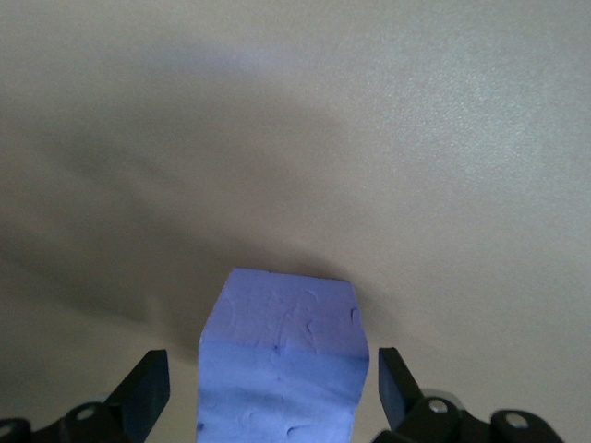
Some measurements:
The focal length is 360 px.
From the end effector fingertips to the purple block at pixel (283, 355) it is 0.05 meters.
